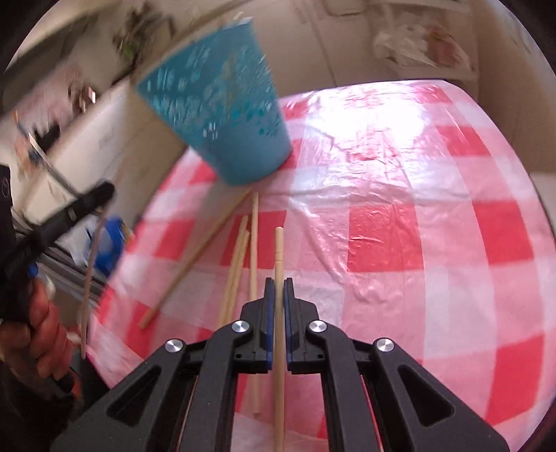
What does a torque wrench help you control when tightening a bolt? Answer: It helps you control how much turning force is applied to the bolt.
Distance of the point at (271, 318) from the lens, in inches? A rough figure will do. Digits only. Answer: 4
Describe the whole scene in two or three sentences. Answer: Several thin wooden sticks lie on a surface with a red, pink and white checked covering, near a blue container with a white pattern. Black gripper fingers reach in from the bottom edge. At the left, a blurry hand is near another dark device.
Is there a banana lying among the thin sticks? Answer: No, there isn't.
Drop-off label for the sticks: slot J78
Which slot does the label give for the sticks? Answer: The label gives slot J78.
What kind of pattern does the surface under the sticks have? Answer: A checked pattern
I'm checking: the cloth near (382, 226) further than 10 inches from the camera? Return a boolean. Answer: false
